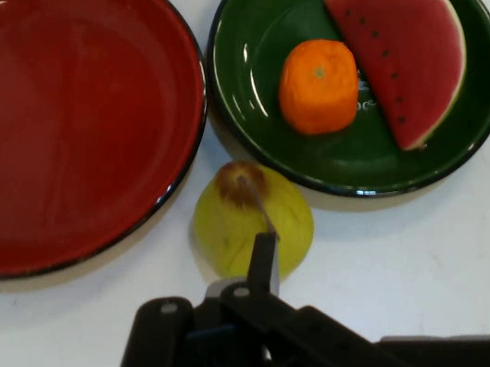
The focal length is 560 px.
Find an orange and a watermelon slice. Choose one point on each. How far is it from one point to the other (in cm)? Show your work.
Orange: pixel (318, 94), depth ≈ 38.8 cm
Watermelon slice: pixel (398, 24), depth ≈ 42.6 cm
Offset in the image plane ≈ 8.4 cm
Depth offset = 42.6 - 38.8 = 3.8 cm
Total distance = sqrt(offset in the image plane^2 + depth offset^2) = sqrt(8.4^2 + 3.8^2) = 9.2 cm
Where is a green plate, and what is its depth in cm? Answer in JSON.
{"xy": [272, 10], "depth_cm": 45.9}
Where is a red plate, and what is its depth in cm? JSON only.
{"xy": [104, 99], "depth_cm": 42.4}
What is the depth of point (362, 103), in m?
0.439
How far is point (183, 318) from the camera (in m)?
0.117
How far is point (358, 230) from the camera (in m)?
0.402
